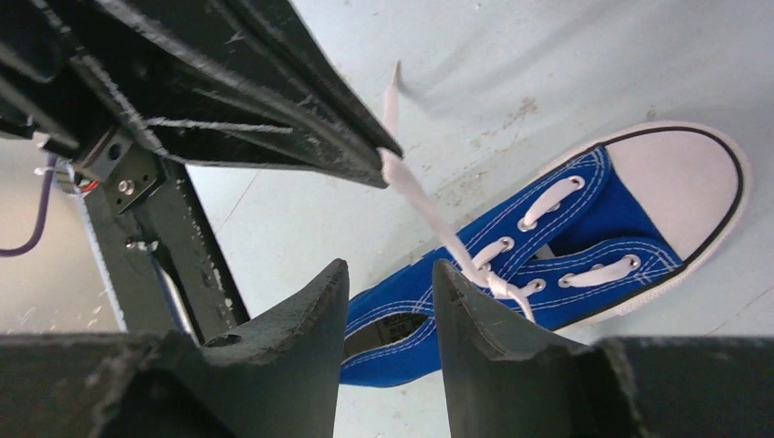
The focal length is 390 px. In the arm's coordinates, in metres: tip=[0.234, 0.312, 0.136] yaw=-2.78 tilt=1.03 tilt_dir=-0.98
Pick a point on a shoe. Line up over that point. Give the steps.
Shoe: pixel (624, 213)
Spot straight below the gripper: (457, 263)
Gap right in the picture ≈ 0.095 m
Gap up in the picture ≈ 0.025 m
Picture right, in the arm's axes = (cos(yaw), sin(yaw)) = (cos(-2.78), sin(-2.78)) = (-0.935, -0.354)
Picture up, in the arm's axes = (-sin(yaw), cos(yaw)) = (0.354, -0.935)
Move = gap right * picture right + gap up * picture up = 0.095 * (-0.935, -0.354) + 0.025 * (0.354, -0.935) = (-0.080, -0.057) m
Target = tip + move = (0.234, 0.312) + (-0.080, -0.057) = (0.154, 0.255) m
Distance to move = sqrt((-0.080)^2 + (-0.057)^2) = 0.098 m
Lined up before the move (within 0.02 m)? 0.098 >= 0.02, so no
